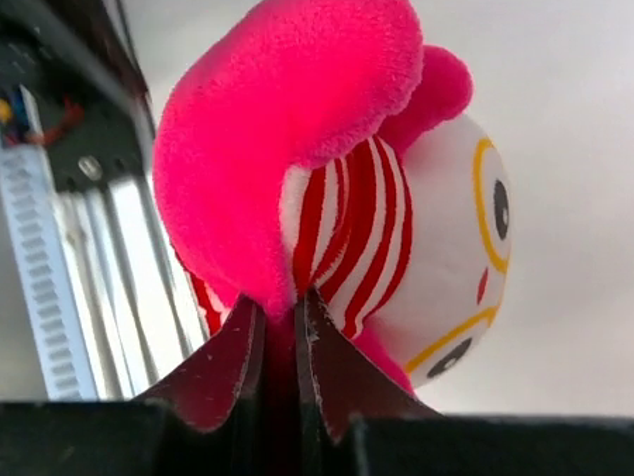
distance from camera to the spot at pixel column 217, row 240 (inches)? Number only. 4.7
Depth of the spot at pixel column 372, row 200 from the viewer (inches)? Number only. 5.6
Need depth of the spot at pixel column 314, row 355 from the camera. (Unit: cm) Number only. 9.6
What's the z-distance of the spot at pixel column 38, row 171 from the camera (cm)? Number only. 41.3
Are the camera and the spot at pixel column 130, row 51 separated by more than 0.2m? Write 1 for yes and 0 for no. 1
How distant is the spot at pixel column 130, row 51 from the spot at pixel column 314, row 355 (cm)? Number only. 37.9
